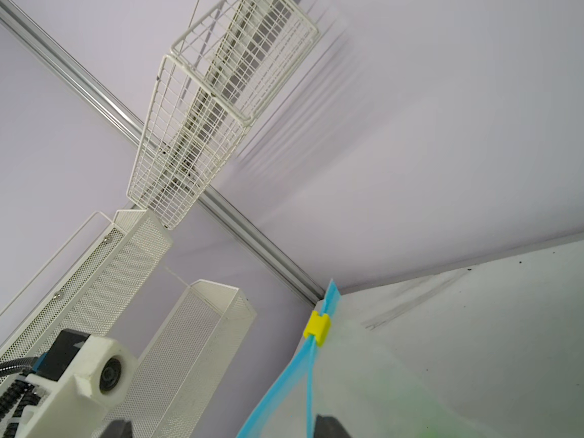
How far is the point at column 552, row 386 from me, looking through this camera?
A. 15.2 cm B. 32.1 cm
B

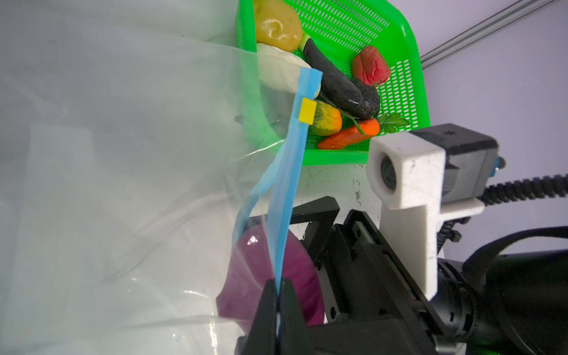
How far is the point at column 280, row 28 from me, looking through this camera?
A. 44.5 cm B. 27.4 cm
B

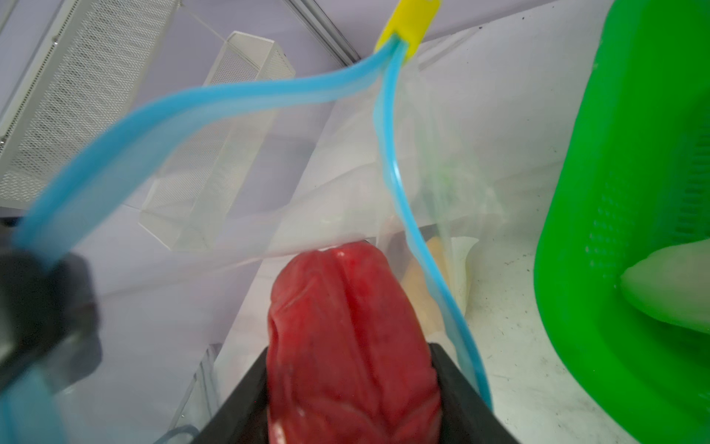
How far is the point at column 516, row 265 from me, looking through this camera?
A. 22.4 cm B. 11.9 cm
A

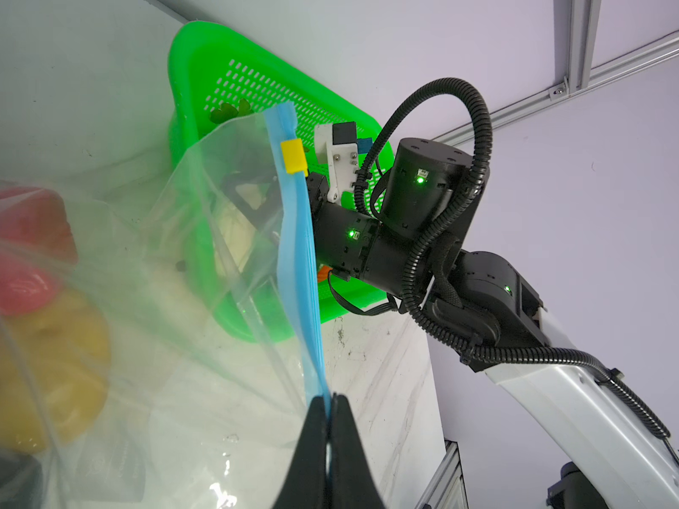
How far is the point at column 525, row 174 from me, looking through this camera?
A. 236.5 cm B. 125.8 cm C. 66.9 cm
C

